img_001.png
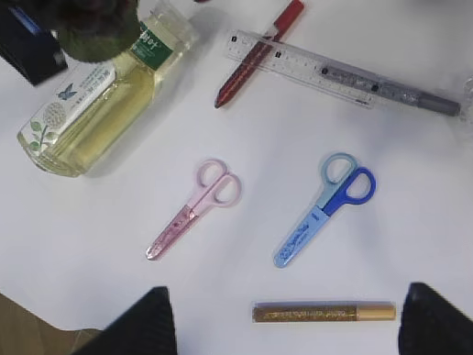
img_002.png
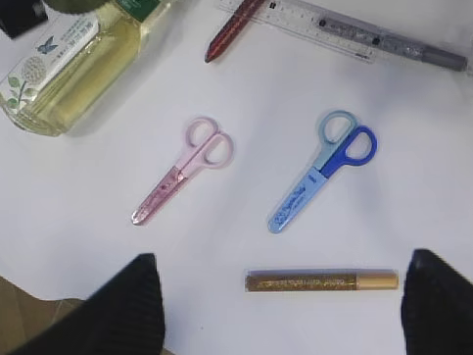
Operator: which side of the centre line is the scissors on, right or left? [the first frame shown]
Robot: Right
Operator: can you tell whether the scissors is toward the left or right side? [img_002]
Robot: Right
